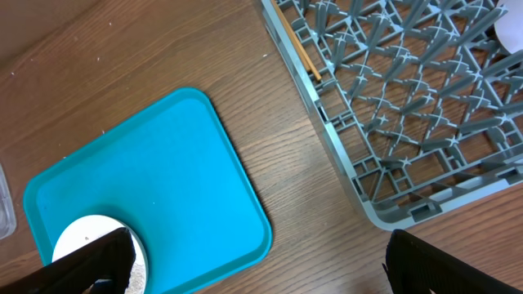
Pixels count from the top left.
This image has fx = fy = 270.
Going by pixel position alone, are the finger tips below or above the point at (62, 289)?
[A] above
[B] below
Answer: A
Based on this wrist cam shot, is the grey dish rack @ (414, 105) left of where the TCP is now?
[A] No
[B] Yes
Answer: A
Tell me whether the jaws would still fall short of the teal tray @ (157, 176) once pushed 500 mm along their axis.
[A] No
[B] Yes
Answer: A
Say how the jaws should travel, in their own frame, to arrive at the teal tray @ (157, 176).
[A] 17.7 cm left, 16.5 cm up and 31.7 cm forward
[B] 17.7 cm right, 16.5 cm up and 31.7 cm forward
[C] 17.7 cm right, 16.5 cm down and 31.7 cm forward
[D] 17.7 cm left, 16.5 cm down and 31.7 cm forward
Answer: D
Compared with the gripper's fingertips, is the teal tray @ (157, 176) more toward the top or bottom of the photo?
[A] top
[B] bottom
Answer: A
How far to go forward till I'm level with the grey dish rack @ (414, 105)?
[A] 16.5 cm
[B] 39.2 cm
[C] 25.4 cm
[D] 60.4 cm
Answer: C
